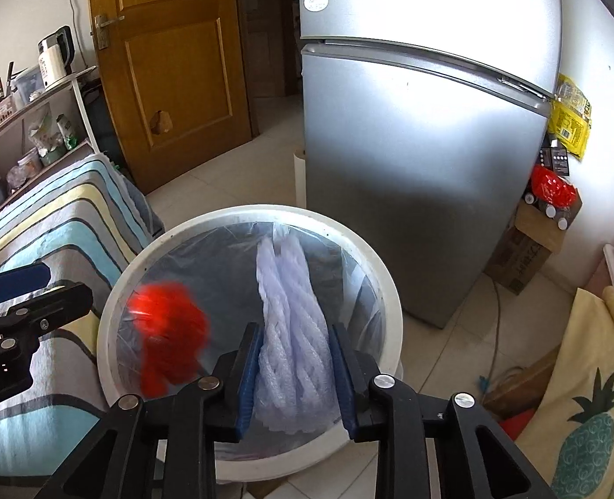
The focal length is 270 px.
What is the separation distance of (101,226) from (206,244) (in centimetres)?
14.9

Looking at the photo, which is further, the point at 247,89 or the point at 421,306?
the point at 247,89

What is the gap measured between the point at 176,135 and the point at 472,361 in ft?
5.024

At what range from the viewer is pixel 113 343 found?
0.166 meters

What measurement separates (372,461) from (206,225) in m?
0.556

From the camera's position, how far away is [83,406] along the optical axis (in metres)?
0.100

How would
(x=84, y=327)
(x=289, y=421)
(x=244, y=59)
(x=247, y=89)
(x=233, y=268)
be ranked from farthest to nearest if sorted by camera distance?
1. (x=247, y=89)
2. (x=244, y=59)
3. (x=233, y=268)
4. (x=84, y=327)
5. (x=289, y=421)

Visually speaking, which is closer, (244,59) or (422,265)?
(422,265)

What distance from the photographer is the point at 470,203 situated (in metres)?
0.405

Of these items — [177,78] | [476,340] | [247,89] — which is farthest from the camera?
[247,89]

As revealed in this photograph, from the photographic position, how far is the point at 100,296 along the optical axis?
0.200 meters

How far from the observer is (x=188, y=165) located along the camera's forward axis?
1309 mm

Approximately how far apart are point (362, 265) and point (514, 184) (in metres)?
0.328

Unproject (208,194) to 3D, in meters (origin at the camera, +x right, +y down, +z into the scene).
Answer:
(-0.444, -0.253, 1.150)

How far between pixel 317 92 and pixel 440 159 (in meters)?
0.277

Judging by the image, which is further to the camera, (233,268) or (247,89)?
(247,89)

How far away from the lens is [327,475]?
0.411m

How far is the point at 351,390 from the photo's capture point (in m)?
0.075

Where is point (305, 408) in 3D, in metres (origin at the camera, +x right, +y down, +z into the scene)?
(0.000, 0.061, 0.092)

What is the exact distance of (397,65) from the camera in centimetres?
35.0

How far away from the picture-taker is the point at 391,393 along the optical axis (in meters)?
0.069

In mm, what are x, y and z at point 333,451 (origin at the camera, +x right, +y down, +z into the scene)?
(16, 107, 115)

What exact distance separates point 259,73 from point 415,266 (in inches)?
106.59
